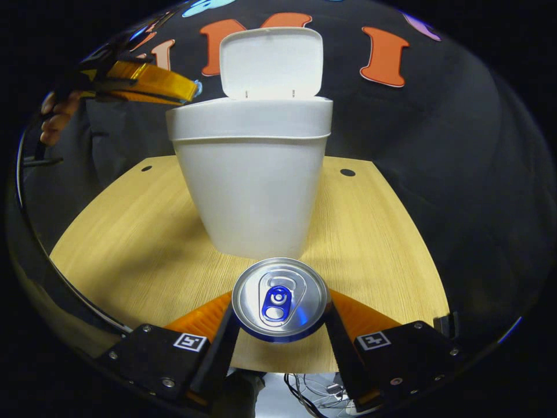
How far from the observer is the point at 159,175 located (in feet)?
1.981

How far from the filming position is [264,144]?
0.163 meters

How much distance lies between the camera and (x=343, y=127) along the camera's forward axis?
57.7 centimetres

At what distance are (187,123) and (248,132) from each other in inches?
2.78

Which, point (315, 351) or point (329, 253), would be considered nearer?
point (315, 351)

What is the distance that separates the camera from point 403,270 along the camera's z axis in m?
0.269

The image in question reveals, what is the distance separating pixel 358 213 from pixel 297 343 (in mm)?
334

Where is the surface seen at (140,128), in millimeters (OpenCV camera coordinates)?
(-674, -455, 632)

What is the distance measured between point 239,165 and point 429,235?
0.824 meters

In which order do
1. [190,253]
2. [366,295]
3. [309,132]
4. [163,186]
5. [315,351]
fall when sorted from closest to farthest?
[309,132], [315,351], [366,295], [190,253], [163,186]

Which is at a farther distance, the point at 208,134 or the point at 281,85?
the point at 281,85

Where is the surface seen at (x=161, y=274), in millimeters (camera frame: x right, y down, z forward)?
(-218, 135, 276)

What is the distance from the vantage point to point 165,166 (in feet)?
2.181

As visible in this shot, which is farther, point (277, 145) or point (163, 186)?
point (163, 186)

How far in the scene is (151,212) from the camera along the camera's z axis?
424 mm

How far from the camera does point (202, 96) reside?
519 millimetres

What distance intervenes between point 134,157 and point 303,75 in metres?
0.931

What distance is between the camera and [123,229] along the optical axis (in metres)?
0.366

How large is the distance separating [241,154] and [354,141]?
58.8 centimetres

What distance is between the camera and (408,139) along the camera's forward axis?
1.730 ft

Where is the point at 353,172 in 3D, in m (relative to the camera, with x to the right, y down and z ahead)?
(0.250, -0.139, 0.578)

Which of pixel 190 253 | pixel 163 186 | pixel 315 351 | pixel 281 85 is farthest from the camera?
pixel 163 186

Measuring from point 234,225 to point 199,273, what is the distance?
0.128 m
